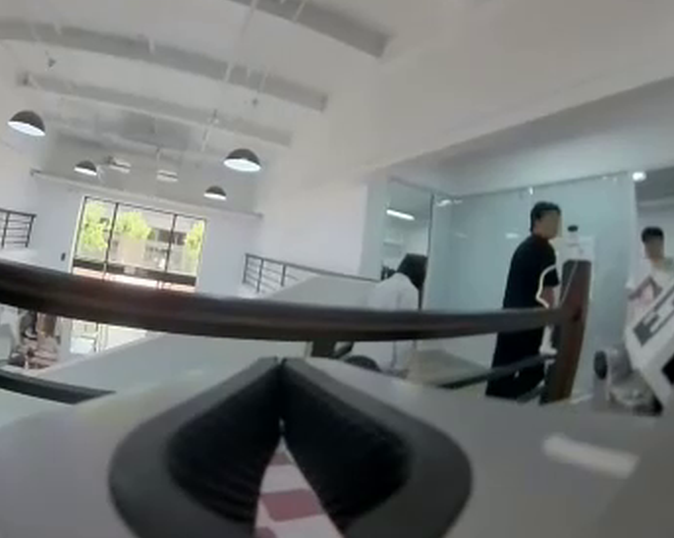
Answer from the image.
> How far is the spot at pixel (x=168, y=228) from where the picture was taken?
4791 mm
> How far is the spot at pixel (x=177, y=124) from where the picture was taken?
4489 mm
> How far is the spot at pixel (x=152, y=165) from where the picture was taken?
4650 mm
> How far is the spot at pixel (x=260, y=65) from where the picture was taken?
3283 mm
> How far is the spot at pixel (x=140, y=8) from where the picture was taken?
2008 mm
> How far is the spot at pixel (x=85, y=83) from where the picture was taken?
3011 mm
